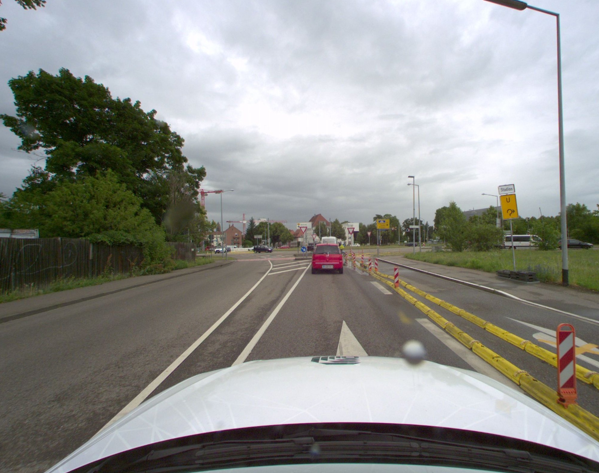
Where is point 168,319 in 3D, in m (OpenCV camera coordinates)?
(-2.78, 1.79, 6.63)

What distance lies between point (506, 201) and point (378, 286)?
567 cm

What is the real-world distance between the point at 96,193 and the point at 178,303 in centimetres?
1416

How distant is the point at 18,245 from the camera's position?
11.0 m

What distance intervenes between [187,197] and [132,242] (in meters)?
10.8

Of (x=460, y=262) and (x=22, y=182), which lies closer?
(x=460, y=262)

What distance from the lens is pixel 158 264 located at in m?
18.1

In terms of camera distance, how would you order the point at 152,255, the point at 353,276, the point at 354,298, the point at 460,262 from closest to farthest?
the point at 354,298
the point at 353,276
the point at 460,262
the point at 152,255

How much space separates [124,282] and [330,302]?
11.4 metres

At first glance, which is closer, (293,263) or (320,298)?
(320,298)

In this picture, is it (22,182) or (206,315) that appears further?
(22,182)

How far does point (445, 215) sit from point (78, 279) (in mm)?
32907

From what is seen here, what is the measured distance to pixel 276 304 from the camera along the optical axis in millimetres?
7348

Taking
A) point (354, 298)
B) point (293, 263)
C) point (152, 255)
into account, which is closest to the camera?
point (354, 298)

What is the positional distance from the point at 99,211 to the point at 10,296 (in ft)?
31.6

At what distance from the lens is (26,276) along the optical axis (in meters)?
11.3

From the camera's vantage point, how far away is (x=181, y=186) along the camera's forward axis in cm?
3022

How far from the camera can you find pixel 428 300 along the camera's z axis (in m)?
7.40

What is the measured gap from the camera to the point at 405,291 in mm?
8322

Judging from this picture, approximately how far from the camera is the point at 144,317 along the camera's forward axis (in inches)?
277

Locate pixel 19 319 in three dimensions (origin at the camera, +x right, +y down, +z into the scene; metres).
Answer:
(-6.91, 2.06, 8.05)

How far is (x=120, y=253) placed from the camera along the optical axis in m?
16.9

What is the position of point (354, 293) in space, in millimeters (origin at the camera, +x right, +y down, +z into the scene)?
(1723, 1716, 8713)
